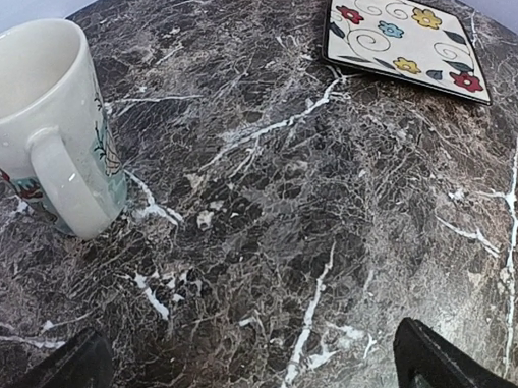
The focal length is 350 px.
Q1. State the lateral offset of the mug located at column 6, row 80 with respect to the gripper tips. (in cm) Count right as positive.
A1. -16.1

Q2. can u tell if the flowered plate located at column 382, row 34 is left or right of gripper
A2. right

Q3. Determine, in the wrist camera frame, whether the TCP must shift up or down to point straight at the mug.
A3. up

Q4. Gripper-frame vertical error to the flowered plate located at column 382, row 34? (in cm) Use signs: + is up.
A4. 7.4

